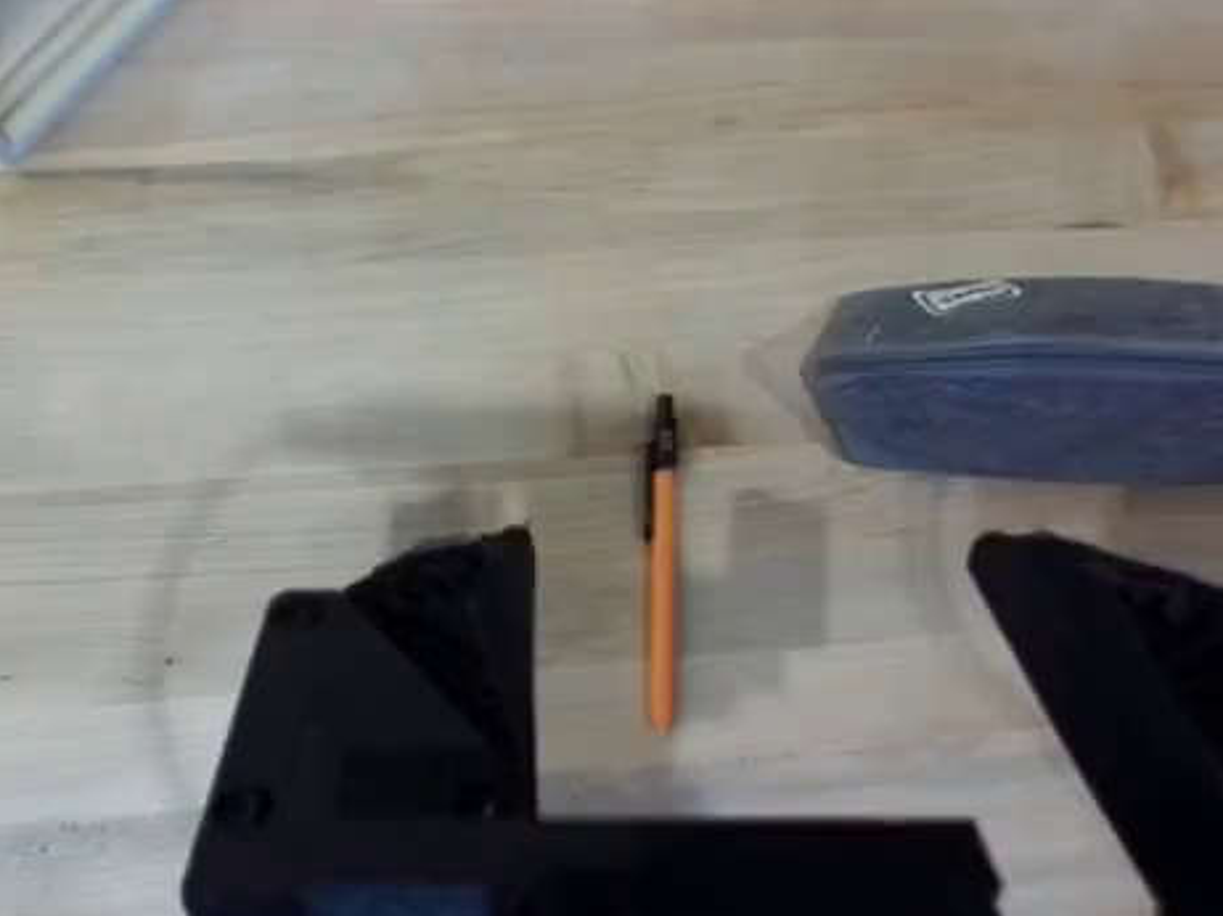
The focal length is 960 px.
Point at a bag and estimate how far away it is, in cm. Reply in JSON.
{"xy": [1099, 385], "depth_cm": 35.0}
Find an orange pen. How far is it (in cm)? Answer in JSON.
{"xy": [663, 591], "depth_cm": 41.6}
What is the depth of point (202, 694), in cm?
40.9
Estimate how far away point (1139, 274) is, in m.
0.444
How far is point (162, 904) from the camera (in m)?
0.405
